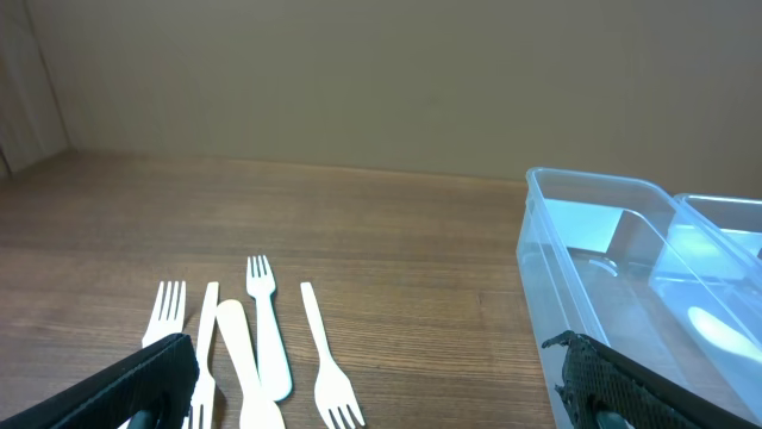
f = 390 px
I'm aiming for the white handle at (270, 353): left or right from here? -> left
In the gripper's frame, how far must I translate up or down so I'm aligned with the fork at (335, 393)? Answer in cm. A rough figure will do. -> down by 16 centimetres
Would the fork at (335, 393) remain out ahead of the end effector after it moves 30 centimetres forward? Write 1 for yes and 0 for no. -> 0
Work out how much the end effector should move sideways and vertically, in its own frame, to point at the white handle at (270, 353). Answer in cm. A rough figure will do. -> left by 8 centimetres, down by 15 centimetres
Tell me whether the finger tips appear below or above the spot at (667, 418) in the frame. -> above
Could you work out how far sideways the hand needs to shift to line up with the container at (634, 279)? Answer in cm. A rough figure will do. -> right by 27 centimetres
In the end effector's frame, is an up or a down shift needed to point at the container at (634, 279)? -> down
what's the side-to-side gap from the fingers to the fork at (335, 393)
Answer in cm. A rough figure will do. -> left by 3 centimetres
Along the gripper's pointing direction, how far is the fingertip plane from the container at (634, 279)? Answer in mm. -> roughly 268 millimetres
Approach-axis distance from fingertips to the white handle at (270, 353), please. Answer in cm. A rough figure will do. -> roughly 15 centimetres
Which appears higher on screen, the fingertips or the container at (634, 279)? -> the container at (634, 279)
